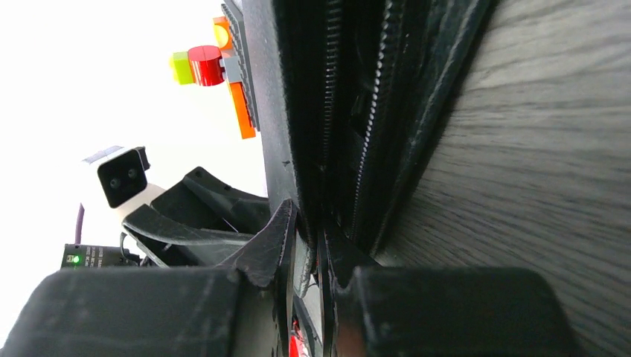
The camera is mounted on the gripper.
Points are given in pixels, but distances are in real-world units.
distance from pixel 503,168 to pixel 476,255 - 2.4 cm.
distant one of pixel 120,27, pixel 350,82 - Pixel 120,27.
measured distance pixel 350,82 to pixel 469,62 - 4.5 cm.
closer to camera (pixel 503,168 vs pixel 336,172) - Pixel 503,168.
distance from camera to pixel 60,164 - 66.2 cm.
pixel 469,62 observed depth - 6.2 cm.
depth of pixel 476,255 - 7.4 cm.
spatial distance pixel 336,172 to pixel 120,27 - 72.0 cm.
